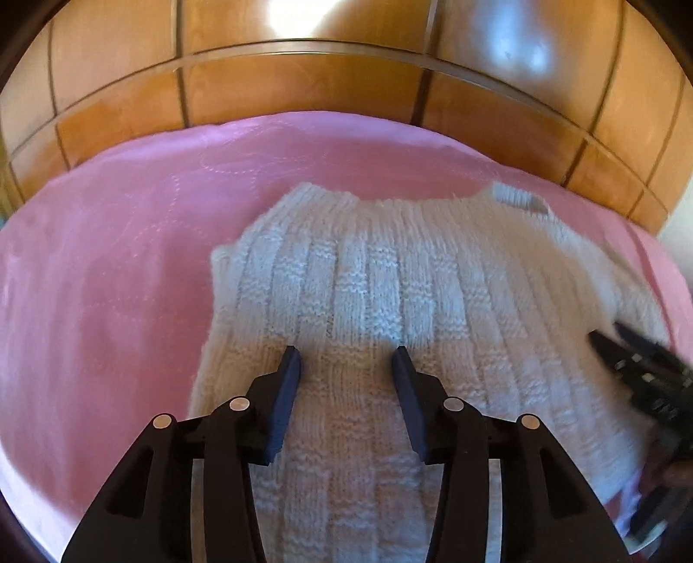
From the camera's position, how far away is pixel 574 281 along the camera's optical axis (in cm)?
14.0

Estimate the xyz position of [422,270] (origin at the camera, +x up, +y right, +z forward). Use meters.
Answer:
(0.009, 0.040, 0.134)

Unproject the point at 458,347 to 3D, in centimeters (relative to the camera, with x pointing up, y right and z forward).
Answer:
(-2.7, 5.1, 11.1)

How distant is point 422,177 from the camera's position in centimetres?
25.4

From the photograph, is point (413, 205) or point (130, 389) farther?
point (413, 205)

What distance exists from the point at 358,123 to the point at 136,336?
0.345 meters

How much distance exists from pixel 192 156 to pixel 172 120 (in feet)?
0.545

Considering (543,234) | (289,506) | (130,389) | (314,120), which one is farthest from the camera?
(314,120)

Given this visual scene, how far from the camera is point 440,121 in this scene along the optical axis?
1.111ft

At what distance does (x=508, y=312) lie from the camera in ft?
0.403

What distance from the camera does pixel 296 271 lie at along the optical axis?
12.9cm

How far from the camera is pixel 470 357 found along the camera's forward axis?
10.8 centimetres

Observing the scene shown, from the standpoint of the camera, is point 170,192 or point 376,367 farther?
point 170,192

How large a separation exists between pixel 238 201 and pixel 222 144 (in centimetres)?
13.9

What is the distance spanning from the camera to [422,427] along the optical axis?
0.224ft

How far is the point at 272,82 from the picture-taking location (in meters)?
0.292

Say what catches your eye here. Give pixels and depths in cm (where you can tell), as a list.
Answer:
- small white knitted sweater (412, 286): 12.8 cm
- glossy wooden panelled wall (303, 82): 29.6 cm
- pink bedspread (108, 269)

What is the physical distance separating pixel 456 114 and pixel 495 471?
1.453 feet
